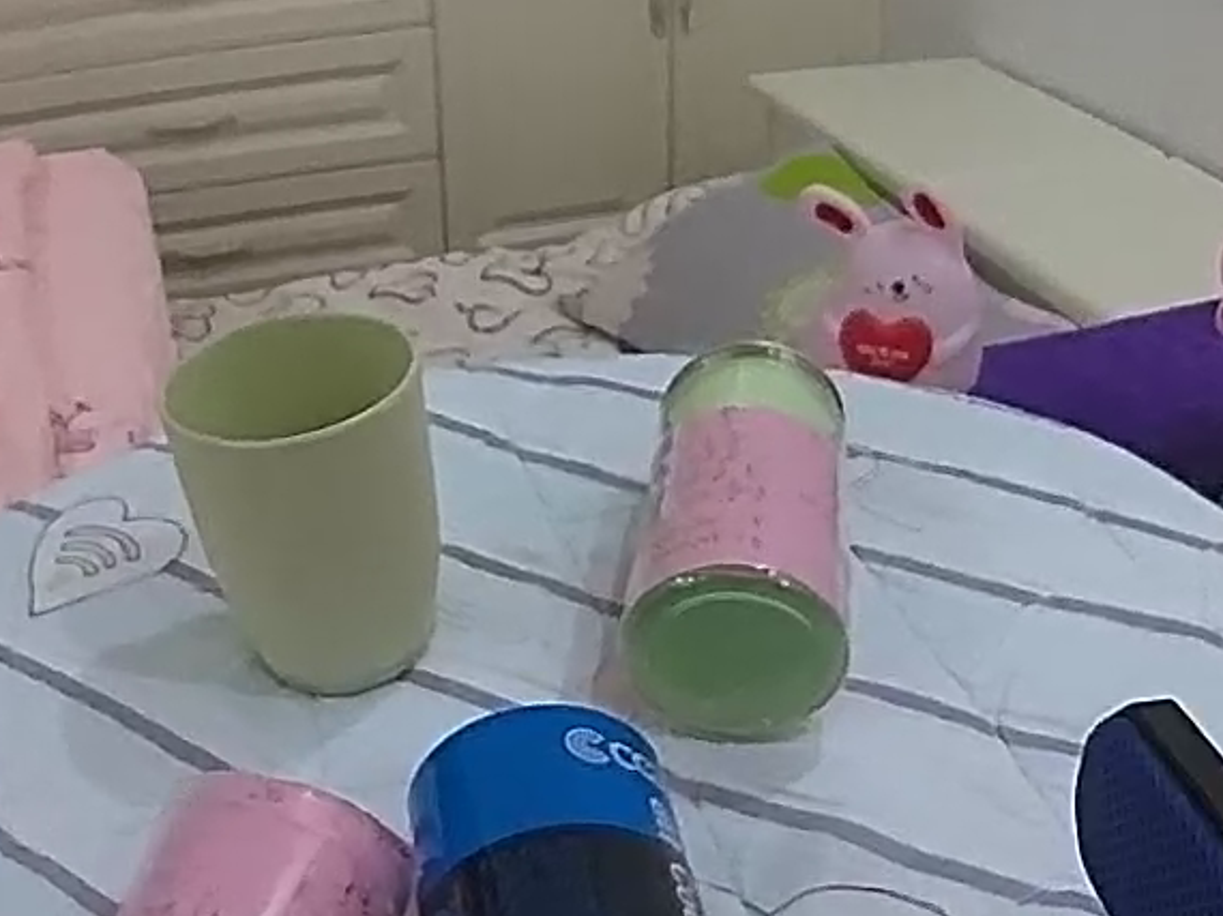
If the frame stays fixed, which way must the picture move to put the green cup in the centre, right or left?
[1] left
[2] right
2
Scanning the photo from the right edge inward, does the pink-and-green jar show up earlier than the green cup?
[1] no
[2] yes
2
